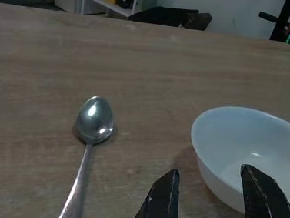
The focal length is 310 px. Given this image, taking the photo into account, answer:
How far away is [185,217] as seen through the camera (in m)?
0.25

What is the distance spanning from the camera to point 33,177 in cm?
26.0

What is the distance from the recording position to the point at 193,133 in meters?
0.28

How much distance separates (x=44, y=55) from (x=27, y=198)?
0.26 m

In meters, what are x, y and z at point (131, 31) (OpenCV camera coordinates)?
(-0.023, -0.143, 0.624)

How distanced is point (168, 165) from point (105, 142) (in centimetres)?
6.5

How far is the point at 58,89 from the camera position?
386 millimetres

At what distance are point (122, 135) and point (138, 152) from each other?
0.03 metres

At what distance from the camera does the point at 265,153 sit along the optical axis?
323mm

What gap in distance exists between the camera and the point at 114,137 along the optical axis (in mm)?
323

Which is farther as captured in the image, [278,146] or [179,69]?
[179,69]

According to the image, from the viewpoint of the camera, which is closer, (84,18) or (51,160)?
(51,160)

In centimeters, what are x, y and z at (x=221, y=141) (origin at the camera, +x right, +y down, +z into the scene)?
(7.6, 3.2, 30.4)

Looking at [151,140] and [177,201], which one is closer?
[177,201]

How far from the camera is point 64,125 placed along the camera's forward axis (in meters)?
0.33

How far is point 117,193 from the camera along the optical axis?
25.8 centimetres

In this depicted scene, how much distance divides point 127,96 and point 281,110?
23.2 centimetres
